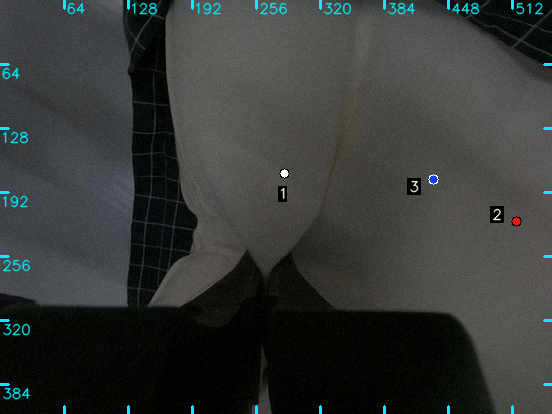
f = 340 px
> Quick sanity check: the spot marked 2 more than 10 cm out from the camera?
yes
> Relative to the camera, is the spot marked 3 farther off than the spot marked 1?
yes
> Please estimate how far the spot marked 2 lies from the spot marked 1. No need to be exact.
13 cm
